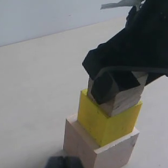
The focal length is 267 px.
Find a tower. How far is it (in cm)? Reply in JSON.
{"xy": [104, 134], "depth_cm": 35.2}
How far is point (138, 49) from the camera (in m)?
0.271
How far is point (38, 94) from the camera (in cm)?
56.0
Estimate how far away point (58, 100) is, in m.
0.550
